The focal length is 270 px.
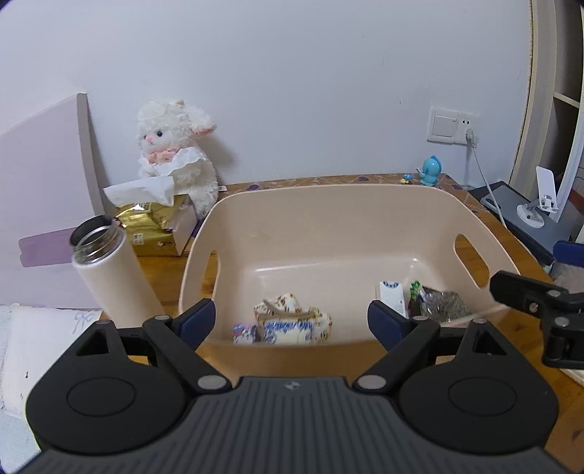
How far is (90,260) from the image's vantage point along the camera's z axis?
19.3 cm

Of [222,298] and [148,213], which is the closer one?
[222,298]

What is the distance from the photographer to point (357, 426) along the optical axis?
0.044m

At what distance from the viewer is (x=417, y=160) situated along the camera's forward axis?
61.5cm

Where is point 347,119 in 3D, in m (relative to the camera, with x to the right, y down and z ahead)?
(0.117, -0.250, 0.540)

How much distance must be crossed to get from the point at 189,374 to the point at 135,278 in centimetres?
21.9

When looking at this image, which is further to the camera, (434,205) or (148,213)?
(148,213)

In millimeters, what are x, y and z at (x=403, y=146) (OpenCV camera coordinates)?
(265, -214, 590)

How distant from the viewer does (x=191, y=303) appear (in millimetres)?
200

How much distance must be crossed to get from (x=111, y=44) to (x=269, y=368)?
2.046ft

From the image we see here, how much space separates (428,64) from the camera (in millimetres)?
467

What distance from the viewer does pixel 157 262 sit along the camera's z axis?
0.392 metres

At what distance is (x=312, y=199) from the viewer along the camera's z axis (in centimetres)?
32.3

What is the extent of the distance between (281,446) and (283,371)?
150 mm

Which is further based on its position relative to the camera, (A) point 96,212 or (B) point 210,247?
(A) point 96,212

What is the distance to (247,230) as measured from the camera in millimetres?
334

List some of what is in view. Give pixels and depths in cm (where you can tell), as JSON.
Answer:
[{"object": "white open thermos", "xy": [110, 269], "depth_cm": 20.5}, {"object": "white plush lamb", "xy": [175, 156], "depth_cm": 41.8}, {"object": "white box", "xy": [391, 297]}, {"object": "beige plastic bin", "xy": [327, 214], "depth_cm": 33.4}, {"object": "hair clip", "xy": [282, 313], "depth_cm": 27.6}, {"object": "gold tissue box", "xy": [157, 225], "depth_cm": 38.8}]

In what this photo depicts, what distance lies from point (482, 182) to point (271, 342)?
2.593ft
